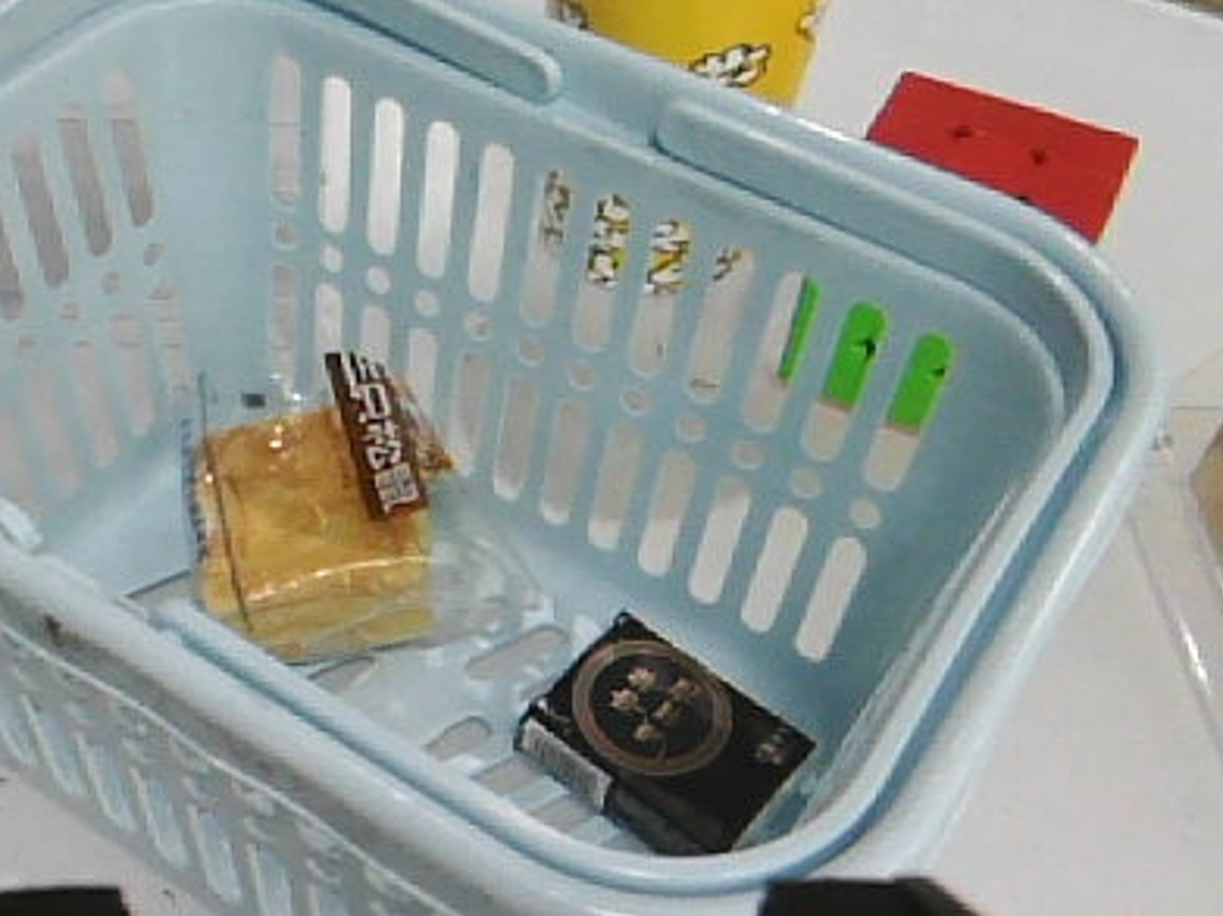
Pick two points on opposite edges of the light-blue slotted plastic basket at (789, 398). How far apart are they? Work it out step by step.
True size ≈ 25.5 cm
Edge pixels: (101, 822), (604, 45)
Size in pixels = sqrt((604 - 101)^2 + (822 - 45)^2) = 926 px
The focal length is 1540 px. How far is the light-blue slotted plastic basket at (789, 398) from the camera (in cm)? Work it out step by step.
Depth = focal length * true size / size in pixels = 1540 * 25.5 / 926 = 42.4 cm
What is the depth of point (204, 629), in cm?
28.8
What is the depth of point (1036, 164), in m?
0.549
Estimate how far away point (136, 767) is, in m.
0.394
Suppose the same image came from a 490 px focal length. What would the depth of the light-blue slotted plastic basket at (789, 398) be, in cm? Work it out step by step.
Depth = focal length * true size / size in pixels = 490 * 25.5 / 926 = 13.5 cm
